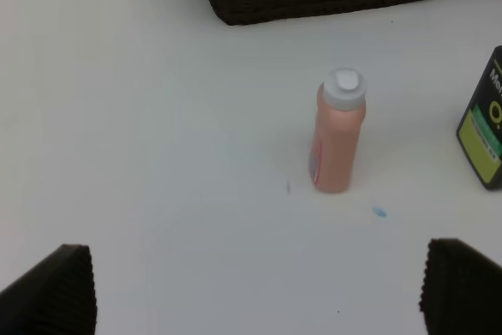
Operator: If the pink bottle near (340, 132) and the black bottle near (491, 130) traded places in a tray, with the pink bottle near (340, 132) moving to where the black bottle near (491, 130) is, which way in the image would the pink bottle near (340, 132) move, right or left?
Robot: right
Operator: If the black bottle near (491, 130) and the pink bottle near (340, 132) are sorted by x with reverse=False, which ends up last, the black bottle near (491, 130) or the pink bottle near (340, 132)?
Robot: the black bottle
